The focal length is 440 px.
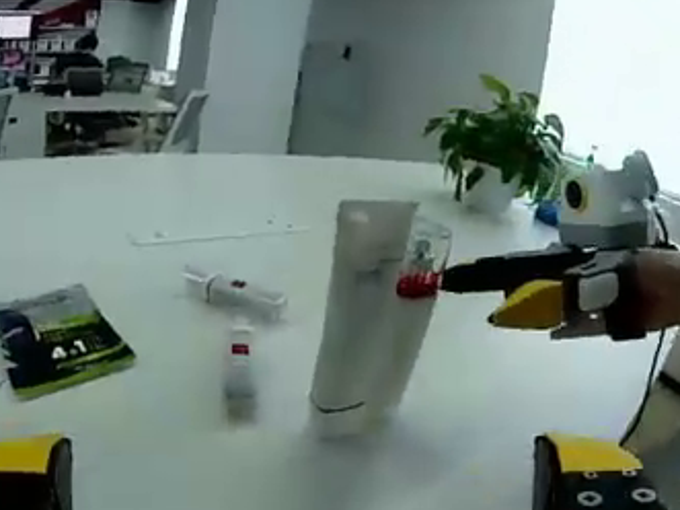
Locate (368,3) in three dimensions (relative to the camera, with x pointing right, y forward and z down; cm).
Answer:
(28.2, 330.0, -216.0)

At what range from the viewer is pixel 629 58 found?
1873mm

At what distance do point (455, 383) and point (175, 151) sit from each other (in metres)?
1.946

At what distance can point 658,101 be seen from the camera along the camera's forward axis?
5.909 feet

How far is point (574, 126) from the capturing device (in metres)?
2.248

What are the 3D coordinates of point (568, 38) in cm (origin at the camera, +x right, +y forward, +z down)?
(141.6, 214.7, -129.6)

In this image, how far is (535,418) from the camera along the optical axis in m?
0.377

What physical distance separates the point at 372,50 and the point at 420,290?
3.504 metres

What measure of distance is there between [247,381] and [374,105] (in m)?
3.375

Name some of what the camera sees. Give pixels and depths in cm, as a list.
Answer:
- green booklet (60, 340): 34.0 cm
- small bottle (239, 371): 33.3 cm
- red collar (418, 278): 30.3 cm
- slim tube (233, 293): 45.5 cm
- tall white tube (360, 311): 27.6 cm

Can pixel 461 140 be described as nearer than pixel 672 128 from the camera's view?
Yes

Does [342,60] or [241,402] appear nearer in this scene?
[241,402]

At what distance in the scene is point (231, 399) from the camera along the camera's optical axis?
339 millimetres

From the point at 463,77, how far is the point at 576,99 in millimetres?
839

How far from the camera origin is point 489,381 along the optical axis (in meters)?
0.429

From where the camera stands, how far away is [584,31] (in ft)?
6.724

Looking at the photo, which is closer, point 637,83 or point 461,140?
point 461,140

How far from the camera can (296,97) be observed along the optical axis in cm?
407.8
